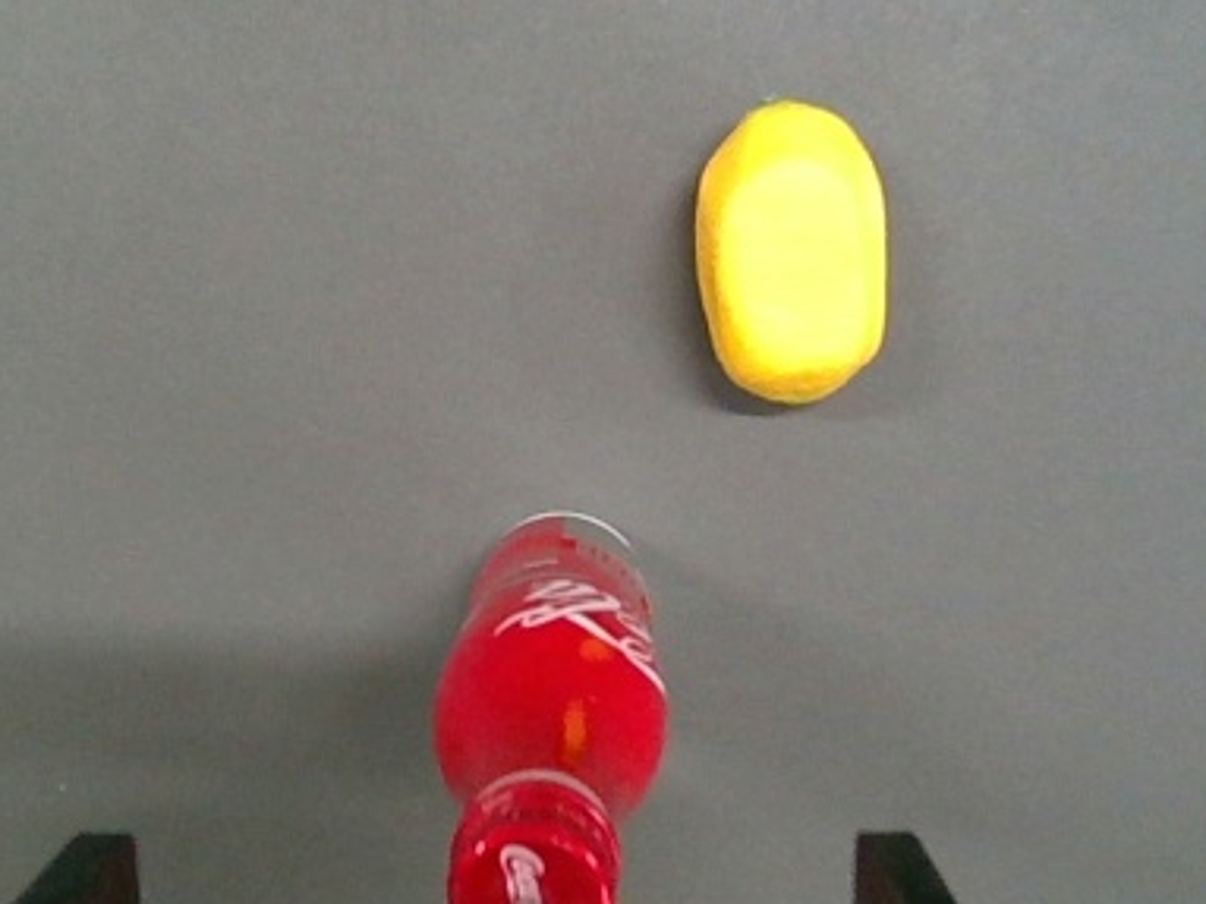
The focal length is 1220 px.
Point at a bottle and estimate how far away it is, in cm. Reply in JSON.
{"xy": [549, 707], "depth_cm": 23.6}
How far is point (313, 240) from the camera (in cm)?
36.0
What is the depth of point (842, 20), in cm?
35.1
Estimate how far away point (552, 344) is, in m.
0.364
